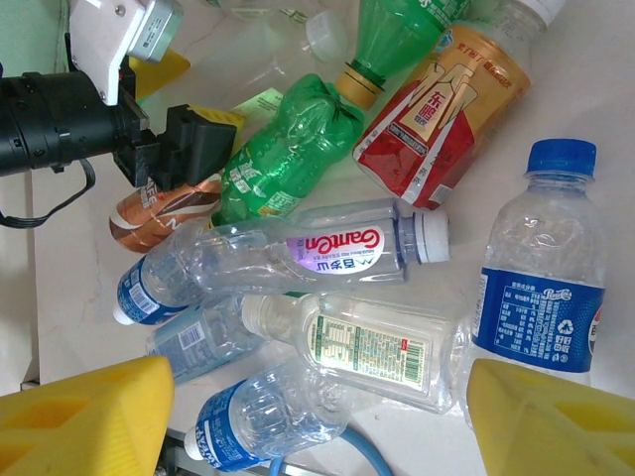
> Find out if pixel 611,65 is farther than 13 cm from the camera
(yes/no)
yes
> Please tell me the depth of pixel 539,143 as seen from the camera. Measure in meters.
0.200 m from the camera.
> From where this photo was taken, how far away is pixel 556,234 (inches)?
7.1 in or so.
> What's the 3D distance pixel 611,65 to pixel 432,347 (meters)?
That's roughly 0.182 m.
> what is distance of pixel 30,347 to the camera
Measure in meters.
Depth: 0.671 m.
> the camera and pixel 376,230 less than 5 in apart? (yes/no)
no
